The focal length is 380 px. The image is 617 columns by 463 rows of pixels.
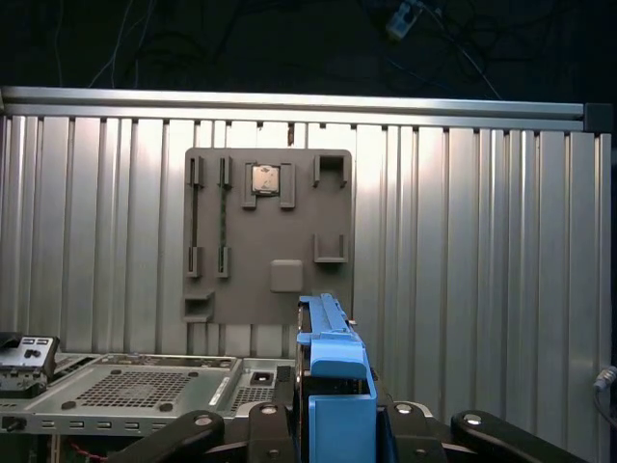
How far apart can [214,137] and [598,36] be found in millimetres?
1529

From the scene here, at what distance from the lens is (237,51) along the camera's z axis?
1.310 m

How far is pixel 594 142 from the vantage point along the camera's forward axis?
492 millimetres

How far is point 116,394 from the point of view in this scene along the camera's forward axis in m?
0.342

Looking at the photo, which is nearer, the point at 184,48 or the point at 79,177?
the point at 79,177

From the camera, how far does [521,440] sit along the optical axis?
96 mm

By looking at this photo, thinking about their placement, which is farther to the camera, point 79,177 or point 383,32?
point 383,32

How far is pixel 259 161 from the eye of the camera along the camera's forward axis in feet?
1.543

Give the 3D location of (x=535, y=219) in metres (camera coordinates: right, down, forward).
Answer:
(0.294, -0.022, 0.489)

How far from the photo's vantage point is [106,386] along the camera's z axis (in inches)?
14.15

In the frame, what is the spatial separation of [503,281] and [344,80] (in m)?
1.036

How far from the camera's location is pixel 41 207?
477mm

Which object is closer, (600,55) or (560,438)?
(560,438)

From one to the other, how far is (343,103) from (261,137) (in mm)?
113

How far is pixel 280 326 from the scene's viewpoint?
47.6cm

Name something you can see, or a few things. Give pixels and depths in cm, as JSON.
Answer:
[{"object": "disk", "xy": [333, 360], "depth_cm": 11.3}, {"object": "grey fixture plate", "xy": [252, 261], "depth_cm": 47.0}]

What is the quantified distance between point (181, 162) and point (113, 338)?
0.237 meters

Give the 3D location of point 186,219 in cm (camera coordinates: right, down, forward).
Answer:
(-15.1, -2.1, 47.3)
